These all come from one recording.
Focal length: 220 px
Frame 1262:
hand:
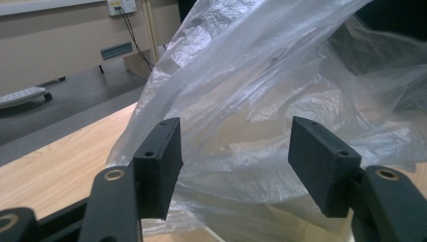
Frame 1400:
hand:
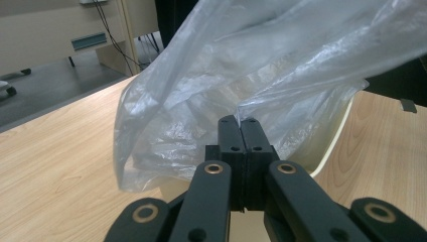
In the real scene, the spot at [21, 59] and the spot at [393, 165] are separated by 157.4 centimeters, point to point.
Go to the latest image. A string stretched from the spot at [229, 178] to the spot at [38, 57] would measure 153.8 centimeters.
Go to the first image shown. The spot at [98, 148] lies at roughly 37.8 centimeters from the camera.
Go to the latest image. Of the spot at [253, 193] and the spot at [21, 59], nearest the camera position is the spot at [253, 193].
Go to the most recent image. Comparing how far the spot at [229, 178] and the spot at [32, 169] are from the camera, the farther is the spot at [32, 169].
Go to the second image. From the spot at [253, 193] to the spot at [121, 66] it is 187.7 centimeters.
